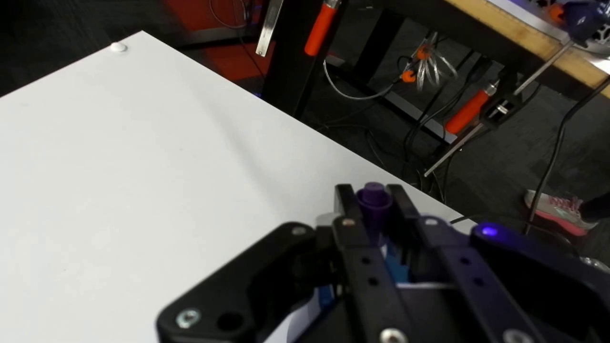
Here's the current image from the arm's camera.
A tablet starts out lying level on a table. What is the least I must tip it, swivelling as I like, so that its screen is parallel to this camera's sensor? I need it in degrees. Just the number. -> 42
